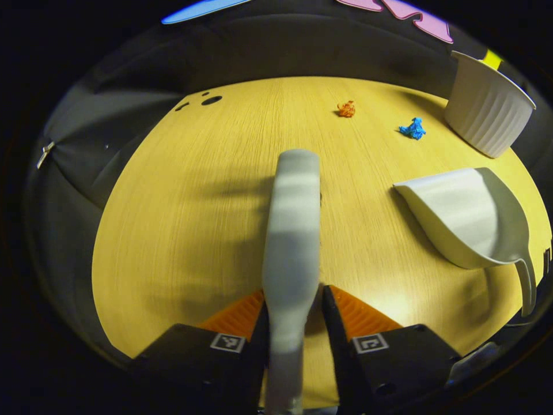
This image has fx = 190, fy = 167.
Point to a blue scrap. Return JSON. -> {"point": [413, 128]}
Need depth of the spot at pixel <412, 258> from the camera. Report lengths in centimetres. No need to be exact. Return JSON. -> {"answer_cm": 14}
Point to the orange scrap, then give the depth in centimetres. Return JSON. -> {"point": [346, 109], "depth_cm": 25}
Find the yellow desktop. Give the pixel, then the depth in centimetres. Return JSON. -> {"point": [188, 219], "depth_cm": 19}
How far off is the spot at pixel <347, 157> from whoever took this picture? Report lengths in centimetres. No need to be exact. Return JSON. -> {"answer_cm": 21}
